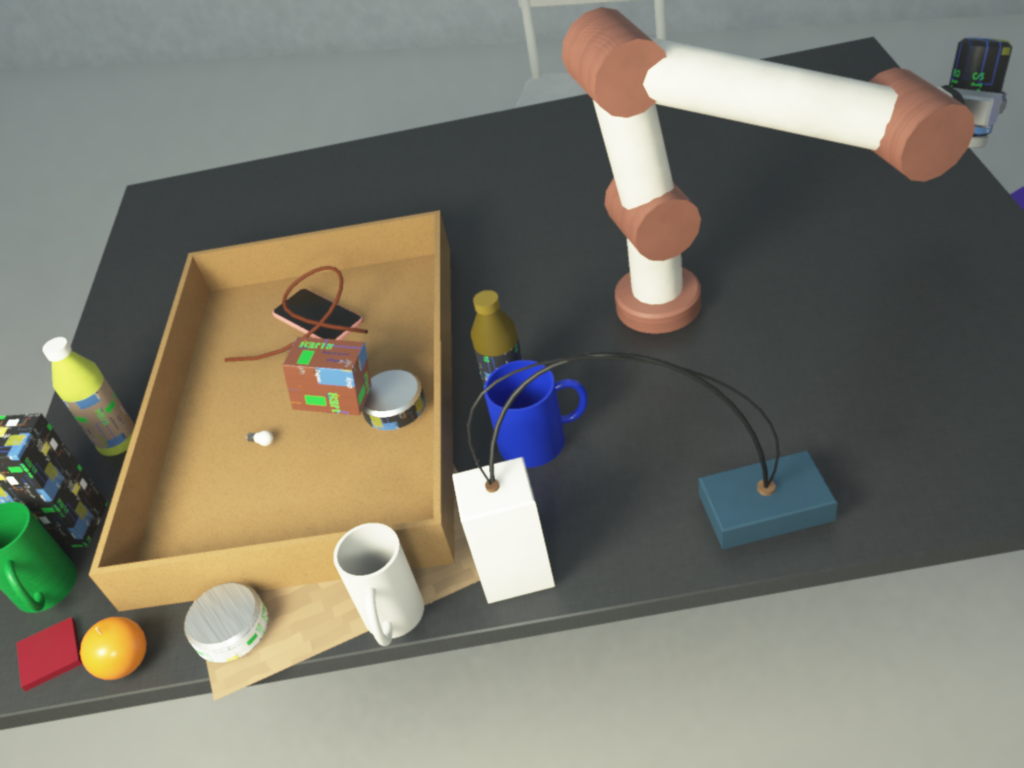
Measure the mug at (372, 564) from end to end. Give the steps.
Physical span ≈ 12.9 cm
Opposite edges: (354, 528), (407, 632)
Span in the image = √((407 − 354)² + (632 − 528)²) = 117 px
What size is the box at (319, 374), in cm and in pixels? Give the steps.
Physical span ≈ 10.8 cm
Opposite edges: (284, 372), (370, 379)
Span in the image = √((370 − 284)² + (379 − 372)²) = 86 px
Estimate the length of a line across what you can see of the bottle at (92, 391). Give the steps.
Physical span ≈ 5.8 cm
Opposite edges: (68, 408), (107, 382)
Span in the image = √((107 − 68)² + (408 − 382)²) = 47 px
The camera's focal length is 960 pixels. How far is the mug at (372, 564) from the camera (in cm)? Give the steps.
Distance = focal length × physical span ÷ span in the image = 960 × 12.9 ÷ 117 = 105.8 cm
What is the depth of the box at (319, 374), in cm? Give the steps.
Distance = focal length × physical span ÷ span in the image = 960 × 10.8 ÷ 86 = 120.6 cm
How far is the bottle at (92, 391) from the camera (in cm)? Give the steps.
Distance = focal length × physical span ÷ span in the image = 960 × 5.8 ÷ 47 = 118.5 cm
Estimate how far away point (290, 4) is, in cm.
422.4
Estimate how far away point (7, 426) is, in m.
1.123
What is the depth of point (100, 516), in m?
1.233
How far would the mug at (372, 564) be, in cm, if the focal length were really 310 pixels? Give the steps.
Distance = focal length × physical span ÷ span in the image = 310 × 12.9 ÷ 117 = 34.2 cm
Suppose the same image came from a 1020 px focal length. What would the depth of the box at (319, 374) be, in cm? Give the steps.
Distance = focal length × physical span ÷ span in the image = 1020 × 10.8 ÷ 86 = 128.1 cm
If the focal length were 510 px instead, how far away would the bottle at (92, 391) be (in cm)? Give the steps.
Distance = focal length × physical span ÷ span in the image = 510 × 5.8 ÷ 47 = 62.9 cm
